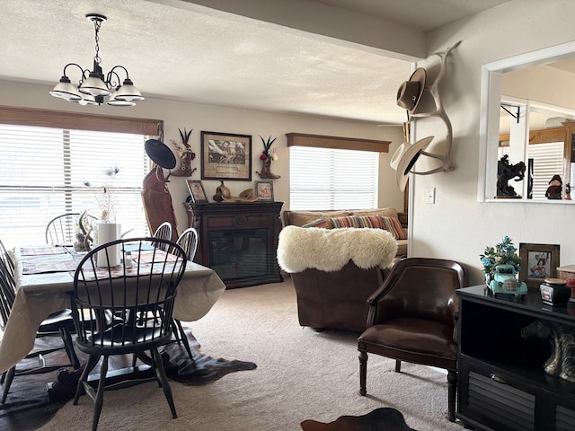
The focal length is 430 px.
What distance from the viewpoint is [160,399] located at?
2477 millimetres

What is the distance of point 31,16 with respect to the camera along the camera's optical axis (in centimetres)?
271

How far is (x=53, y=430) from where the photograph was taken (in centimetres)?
214

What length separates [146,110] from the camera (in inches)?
199

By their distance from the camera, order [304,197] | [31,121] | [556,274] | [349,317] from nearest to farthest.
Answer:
[556,274]
[349,317]
[31,121]
[304,197]

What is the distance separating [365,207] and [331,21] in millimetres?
4661

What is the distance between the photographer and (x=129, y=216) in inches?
202

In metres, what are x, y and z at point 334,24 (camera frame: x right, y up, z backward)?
(0.29, 1.18, -2.64)

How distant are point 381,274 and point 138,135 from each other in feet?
11.1

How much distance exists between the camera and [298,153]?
6.30 meters

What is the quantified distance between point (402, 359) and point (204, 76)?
3122 mm

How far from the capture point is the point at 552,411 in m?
1.83

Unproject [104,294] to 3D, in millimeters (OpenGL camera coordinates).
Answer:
(-1020, -443, -2381)

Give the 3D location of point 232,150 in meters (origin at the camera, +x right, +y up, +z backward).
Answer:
(-0.73, 0.86, -5.65)

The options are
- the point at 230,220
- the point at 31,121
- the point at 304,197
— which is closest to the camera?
the point at 31,121

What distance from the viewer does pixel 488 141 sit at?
8.60ft

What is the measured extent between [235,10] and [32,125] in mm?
3209

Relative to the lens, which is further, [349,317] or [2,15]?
[349,317]

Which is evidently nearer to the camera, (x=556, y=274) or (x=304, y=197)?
(x=556, y=274)

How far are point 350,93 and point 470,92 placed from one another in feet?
7.28

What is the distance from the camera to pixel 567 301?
191 centimetres

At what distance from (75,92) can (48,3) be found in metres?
0.53

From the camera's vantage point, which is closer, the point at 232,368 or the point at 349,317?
the point at 232,368
